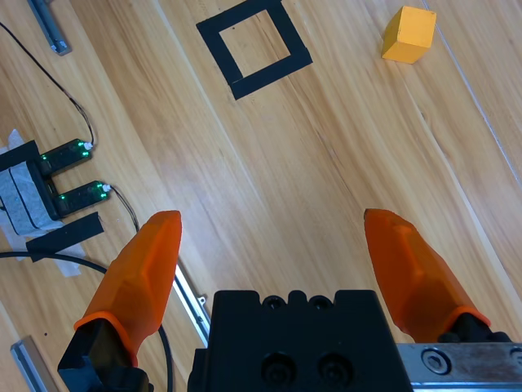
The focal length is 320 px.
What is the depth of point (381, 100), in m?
0.377
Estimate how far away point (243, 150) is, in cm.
37.1
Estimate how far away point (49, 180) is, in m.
0.358
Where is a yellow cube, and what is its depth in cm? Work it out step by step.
Position in the image: (409, 34)
Opposite edges: (386, 30), (431, 39)
Apparent size = √((431 − 386)² + (39 − 30)²) = 46 px
Physical size ≈ 5.2 cm
Depth = focal length × physical size ÷ apparent size = 320 × 5.2 ÷ 46 = 36.2 cm
